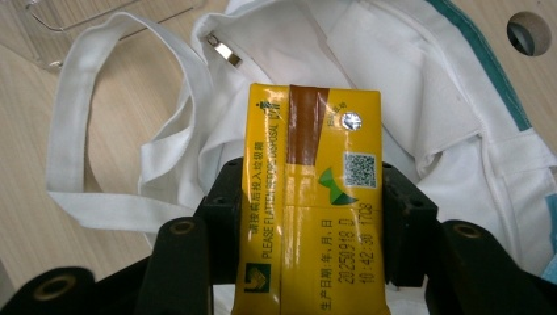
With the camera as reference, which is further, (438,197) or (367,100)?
(438,197)

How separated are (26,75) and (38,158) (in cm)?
7.1

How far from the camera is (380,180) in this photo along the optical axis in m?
0.081

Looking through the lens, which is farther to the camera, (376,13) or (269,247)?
(376,13)

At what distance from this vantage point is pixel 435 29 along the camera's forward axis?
0.215 meters

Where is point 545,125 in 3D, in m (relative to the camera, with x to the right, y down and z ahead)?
(0.259, -0.031, 0.275)

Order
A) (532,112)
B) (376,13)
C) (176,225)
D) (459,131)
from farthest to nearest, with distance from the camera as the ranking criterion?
(532,112)
(376,13)
(459,131)
(176,225)

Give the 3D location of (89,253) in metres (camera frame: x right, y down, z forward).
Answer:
(-0.149, 0.076, 0.224)

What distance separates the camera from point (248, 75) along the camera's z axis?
0.234m

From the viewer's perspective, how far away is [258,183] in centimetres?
8.0

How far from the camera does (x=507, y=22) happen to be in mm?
288

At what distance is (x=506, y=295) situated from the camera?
0.047 m

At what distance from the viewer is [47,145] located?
0.231m

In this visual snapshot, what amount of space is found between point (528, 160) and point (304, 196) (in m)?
0.197

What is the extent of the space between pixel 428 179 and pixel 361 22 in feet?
0.428

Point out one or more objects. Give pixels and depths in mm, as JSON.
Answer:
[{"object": "yellow carton", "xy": [311, 197], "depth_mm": 79}]

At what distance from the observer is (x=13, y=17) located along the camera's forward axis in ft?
0.795
